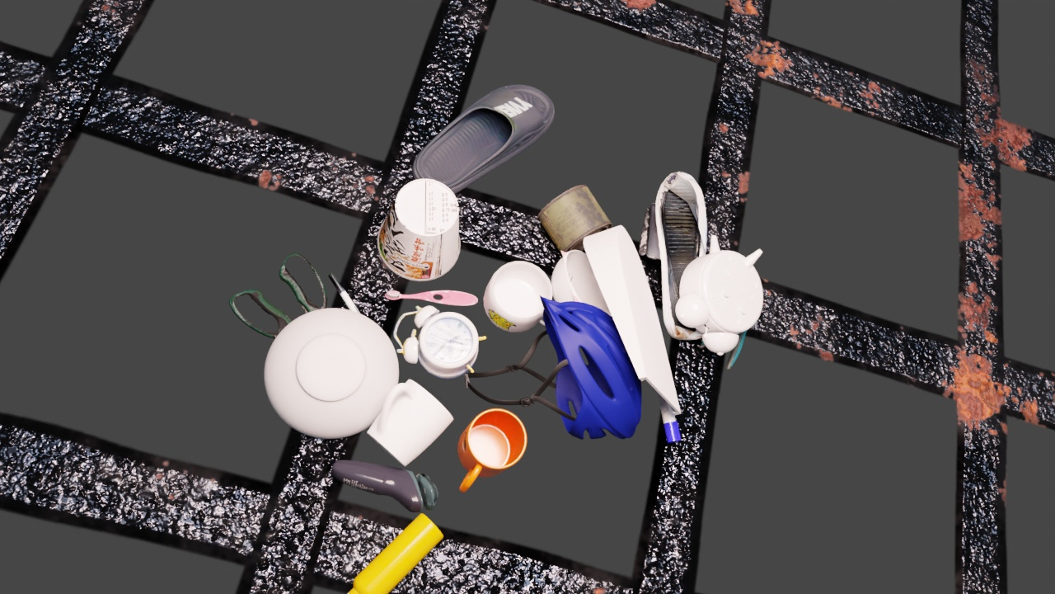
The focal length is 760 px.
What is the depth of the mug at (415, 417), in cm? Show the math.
Endpoints: (432, 394), (383, 448)
True size ≈ 9.5 cm
Size in pixels = sqrt((432 - 383)^2 + (448 - 394)^2) = 73 px
Distance = focal length * true size / size in pixels = 760 * 9.5 / 73 = 98.9 cm
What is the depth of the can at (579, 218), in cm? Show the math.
Endpoints: (548, 235), (598, 202)
True size ≈ 9.1 cm
Size in pixels = sqrt((598 - 548)^2 + (235 - 202)^2) = 60 px
Distance = focal length * true size / size in pixels = 760 * 9.1 / 60 = 115.3 cm
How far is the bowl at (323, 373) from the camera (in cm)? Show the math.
Endpoints: (263, 373), (398, 373)
True size ≈ 17.8 cm
Size in pixels = 398 - 263 = 135 px
Distance = focal length * true size / size in pixels = 760 * 17.8 / 135 = 100.2 cm
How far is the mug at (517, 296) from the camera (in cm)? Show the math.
Endpoints: (517, 260), (517, 332)
True size ≈ 10.5 cm
Size in pixels = 332 - 260 = 72 px
Distance = focal length * true size / size in pixels = 760 * 10.5 / 72 = 110.8 cm
